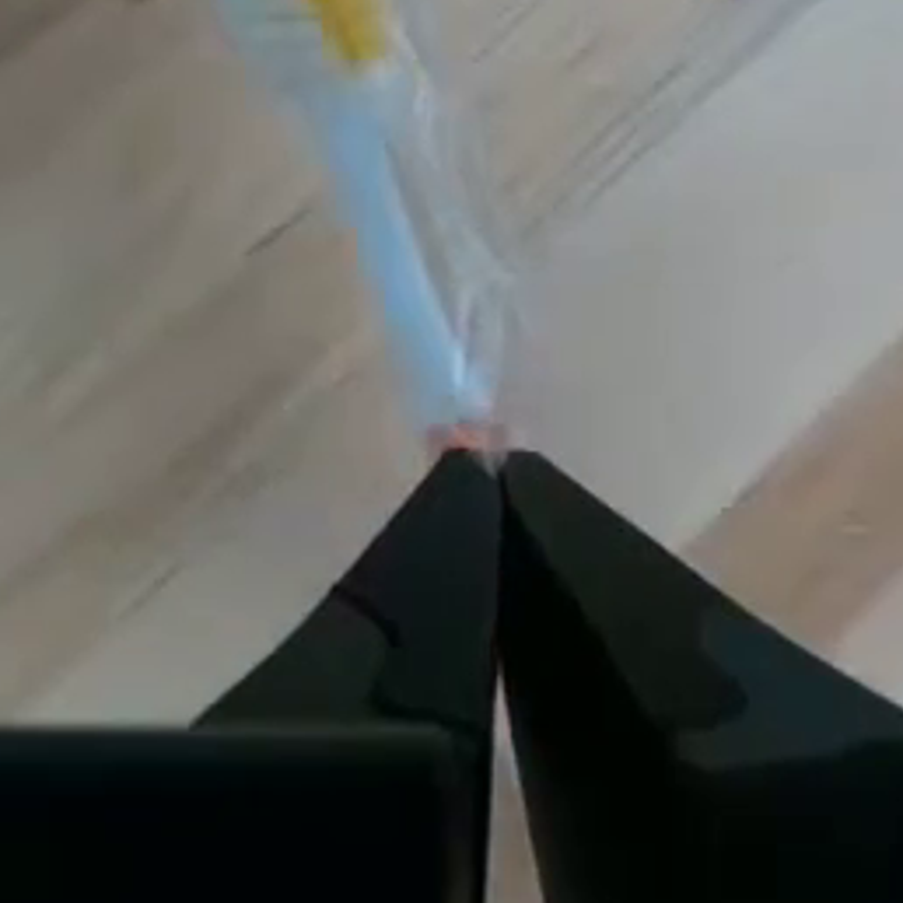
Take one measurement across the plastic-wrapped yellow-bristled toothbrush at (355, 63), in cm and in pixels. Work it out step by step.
Actual size ≈ 1.6 cm
Edge pixels: (275, 92), (407, 46)
Apparent size = √((407 - 275)² + (92 - 46)²) = 140 px
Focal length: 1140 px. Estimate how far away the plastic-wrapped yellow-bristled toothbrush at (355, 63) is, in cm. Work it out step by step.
Depth = focal length · actual size / apparent size = 1140 · 1.6 / 140 = 13.0 cm
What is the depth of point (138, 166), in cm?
12.4
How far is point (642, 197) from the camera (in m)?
0.14
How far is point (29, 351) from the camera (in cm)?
12.2
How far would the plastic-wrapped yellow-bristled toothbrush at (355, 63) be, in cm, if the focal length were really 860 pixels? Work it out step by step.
Depth = focal length · actual size / apparent size = 860 · 1.6 / 140 = 9.8 cm
